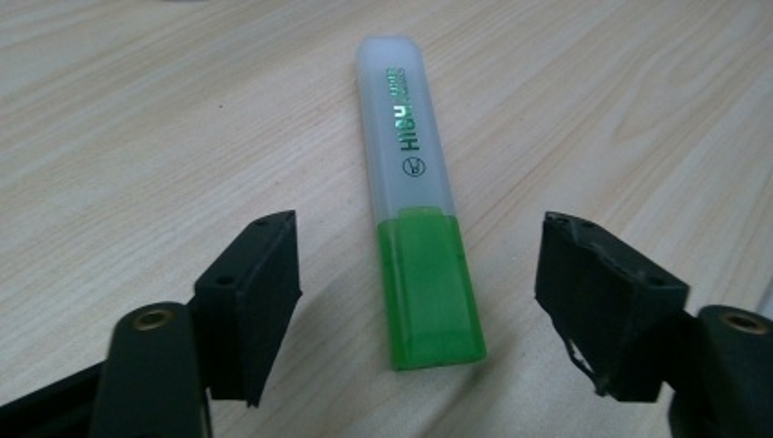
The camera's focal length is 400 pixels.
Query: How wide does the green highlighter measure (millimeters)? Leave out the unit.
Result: 23
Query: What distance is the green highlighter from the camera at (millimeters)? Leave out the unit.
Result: 101
